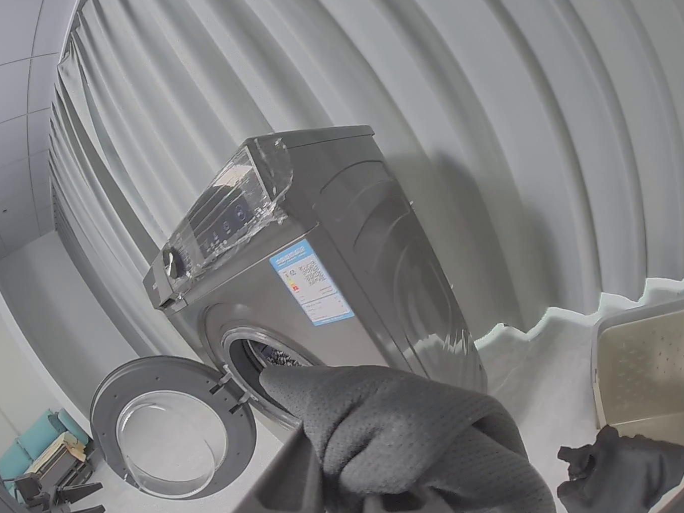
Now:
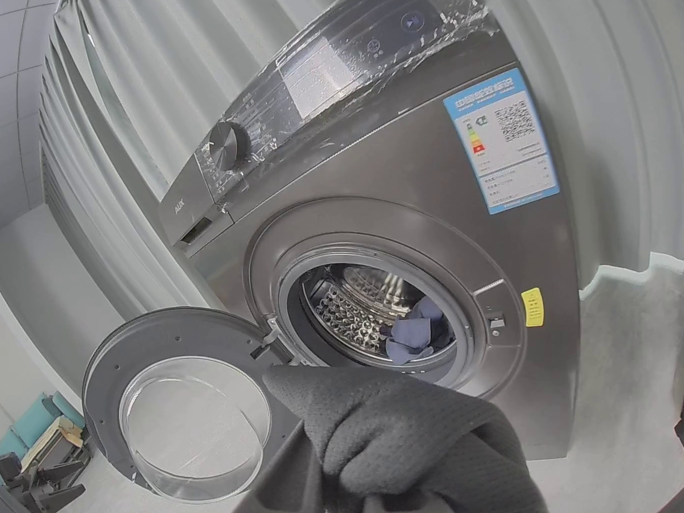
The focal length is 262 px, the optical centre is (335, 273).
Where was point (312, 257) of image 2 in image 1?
[234, 332]
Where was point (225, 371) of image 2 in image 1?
[191, 403]
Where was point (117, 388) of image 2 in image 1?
[115, 411]
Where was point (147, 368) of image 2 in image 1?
[136, 397]
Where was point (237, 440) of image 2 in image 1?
[200, 456]
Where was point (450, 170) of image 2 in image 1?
[285, 298]
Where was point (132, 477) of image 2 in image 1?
[125, 476]
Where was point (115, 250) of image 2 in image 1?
[120, 283]
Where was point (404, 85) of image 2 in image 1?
[248, 248]
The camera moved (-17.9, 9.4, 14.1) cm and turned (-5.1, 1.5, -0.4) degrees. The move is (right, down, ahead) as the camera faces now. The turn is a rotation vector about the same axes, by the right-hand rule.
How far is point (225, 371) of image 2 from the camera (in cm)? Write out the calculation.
Match in image 1: (191, 403)
Lens distortion: too large to triangulate
Depth ≈ 44.8 cm
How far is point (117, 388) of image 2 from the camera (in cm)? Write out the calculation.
Match in image 1: (115, 411)
Lens distortion: too large to triangulate
Depth ≈ 36.1 cm
